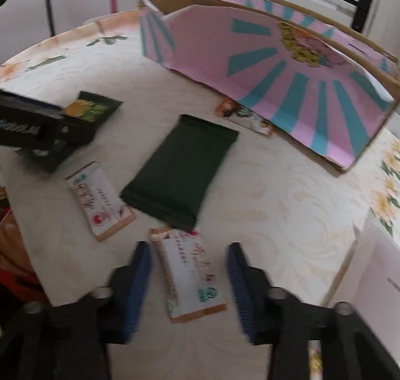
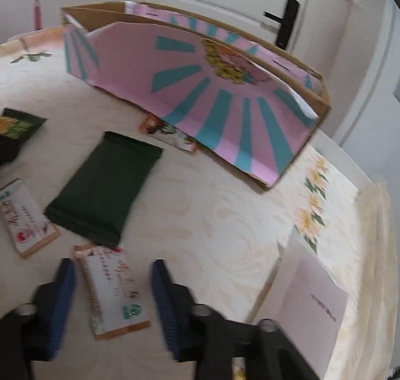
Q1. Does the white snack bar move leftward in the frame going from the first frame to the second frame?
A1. yes

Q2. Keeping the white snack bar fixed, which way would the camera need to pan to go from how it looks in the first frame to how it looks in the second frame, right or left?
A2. right

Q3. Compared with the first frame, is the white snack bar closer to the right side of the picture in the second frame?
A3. no

